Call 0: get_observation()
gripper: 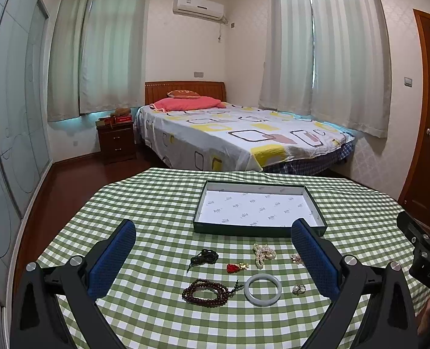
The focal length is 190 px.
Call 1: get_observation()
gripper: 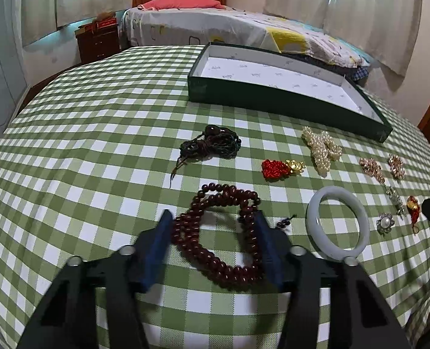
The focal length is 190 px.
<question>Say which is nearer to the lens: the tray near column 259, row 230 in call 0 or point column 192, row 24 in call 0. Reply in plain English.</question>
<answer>When the tray near column 259, row 230 in call 0 and point column 192, row 24 in call 0 are compared by distance to the camera, the closer is the tray near column 259, row 230 in call 0.</answer>
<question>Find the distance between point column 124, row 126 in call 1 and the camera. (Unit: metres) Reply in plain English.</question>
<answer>Seen from the camera, point column 124, row 126 in call 1 lies at a depth of 0.2m.</answer>
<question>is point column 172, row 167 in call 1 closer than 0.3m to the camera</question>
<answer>Yes</answer>
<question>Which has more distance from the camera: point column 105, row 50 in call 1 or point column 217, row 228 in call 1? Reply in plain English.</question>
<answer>For point column 217, row 228 in call 1 versus point column 105, row 50 in call 1, the deeper object is point column 105, row 50 in call 1.</answer>
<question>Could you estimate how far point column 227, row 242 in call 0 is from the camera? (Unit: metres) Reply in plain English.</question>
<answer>Along the camera's viewing axis, point column 227, row 242 in call 0 is 0.4m out.</answer>
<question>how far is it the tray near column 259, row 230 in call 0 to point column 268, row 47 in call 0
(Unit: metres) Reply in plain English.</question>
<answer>The distance of the tray near column 259, row 230 in call 0 from point column 268, row 47 in call 0 is about 2.3m.</answer>
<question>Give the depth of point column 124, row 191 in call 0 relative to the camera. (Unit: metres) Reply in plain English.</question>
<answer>Looking through the camera, point column 124, row 191 in call 0 is about 0.6m away.</answer>
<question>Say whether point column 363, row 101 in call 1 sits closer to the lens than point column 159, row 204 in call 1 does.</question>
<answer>No</answer>
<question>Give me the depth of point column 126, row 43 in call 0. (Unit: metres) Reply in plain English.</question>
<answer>In camera coordinates, point column 126, row 43 in call 0 has a depth of 1.8m.</answer>
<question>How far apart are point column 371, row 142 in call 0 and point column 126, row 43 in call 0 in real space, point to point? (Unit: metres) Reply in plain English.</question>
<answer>The real-world distance between point column 371, row 142 in call 0 and point column 126, row 43 in call 0 is approximately 3.0m.</answer>
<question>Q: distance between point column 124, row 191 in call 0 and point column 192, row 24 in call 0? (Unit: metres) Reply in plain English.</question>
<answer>Point column 124, row 191 in call 0 and point column 192, row 24 in call 0 are 2.9m apart.</answer>
